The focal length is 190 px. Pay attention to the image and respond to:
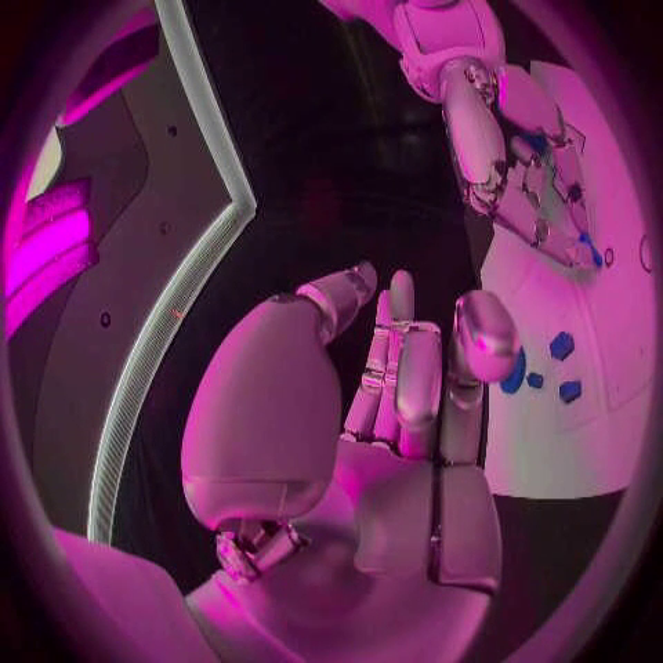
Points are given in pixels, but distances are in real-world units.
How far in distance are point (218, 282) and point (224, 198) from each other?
894 millimetres

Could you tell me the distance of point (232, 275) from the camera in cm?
144.4

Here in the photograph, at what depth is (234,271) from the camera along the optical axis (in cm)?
146.4

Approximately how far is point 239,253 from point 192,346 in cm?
78.5

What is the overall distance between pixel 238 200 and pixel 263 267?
3.641 feet

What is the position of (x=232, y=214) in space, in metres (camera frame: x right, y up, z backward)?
(-1.115, 1.036, -1.742)

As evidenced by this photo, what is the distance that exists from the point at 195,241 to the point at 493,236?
2161 mm

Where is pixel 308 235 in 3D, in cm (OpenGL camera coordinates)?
(-17.8, 55.2, -126.9)

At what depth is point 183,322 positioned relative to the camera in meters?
1.382

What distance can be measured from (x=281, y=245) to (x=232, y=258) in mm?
591

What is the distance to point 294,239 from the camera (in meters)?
1.315

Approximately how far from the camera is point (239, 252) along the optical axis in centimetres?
157.0

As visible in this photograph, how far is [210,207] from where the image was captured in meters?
1.579

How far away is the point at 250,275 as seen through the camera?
134.3cm

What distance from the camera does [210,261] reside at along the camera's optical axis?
1574 millimetres

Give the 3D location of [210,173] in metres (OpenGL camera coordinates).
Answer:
(-1.382, 1.427, -1.541)

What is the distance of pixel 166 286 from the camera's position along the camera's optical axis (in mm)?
1232

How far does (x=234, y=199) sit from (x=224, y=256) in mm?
613
